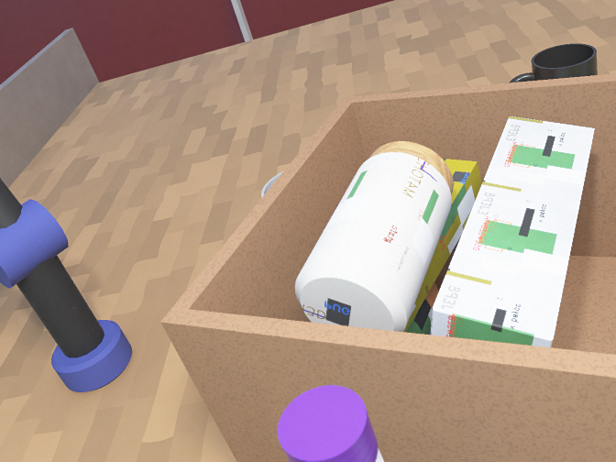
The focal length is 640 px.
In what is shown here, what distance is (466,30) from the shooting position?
1.141m

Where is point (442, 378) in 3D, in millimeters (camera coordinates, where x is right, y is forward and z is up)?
(65, 307, -71)

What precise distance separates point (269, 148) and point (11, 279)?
497 mm

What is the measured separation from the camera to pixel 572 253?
0.576 m

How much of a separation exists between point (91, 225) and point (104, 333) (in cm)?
33.1

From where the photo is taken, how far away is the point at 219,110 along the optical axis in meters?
1.161

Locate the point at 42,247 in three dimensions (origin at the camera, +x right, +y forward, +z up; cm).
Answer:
(-22.8, 54.9, -1.4)

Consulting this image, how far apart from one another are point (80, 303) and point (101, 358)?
2.20 inches

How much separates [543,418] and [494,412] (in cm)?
2.2

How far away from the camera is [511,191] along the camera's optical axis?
402 mm

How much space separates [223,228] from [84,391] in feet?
0.883

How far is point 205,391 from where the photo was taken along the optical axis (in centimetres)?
41.3

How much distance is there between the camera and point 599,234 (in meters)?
0.552

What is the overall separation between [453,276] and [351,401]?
153mm

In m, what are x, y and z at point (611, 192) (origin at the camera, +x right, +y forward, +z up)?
(0.251, 0.525, 0.031)

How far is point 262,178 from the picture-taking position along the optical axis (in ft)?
2.914

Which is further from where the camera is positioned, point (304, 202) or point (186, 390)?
point (186, 390)

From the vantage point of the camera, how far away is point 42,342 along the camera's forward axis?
0.710 meters

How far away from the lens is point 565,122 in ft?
1.657
